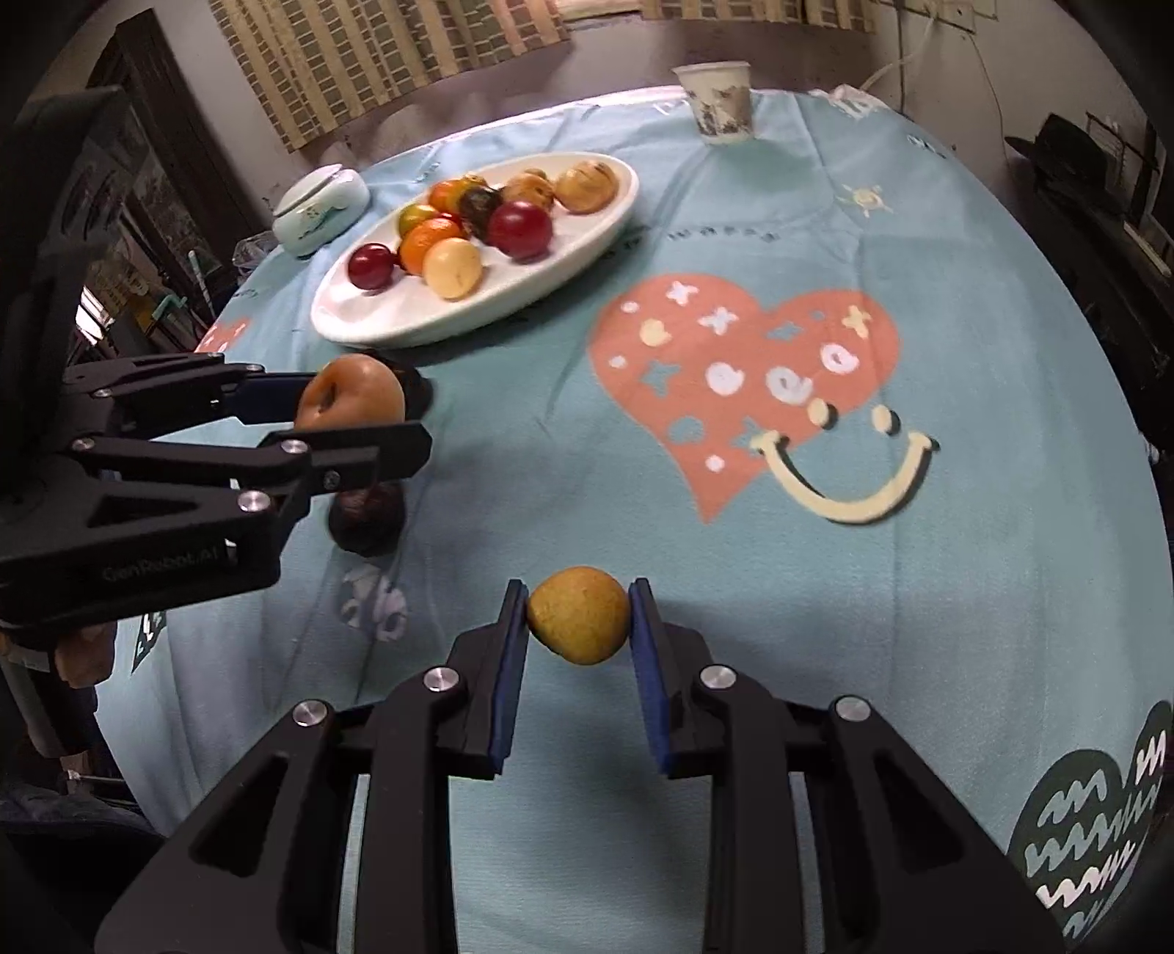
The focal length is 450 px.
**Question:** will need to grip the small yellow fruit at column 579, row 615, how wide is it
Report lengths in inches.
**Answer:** 1.0 inches

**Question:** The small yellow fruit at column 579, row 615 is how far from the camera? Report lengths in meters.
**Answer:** 0.101 meters

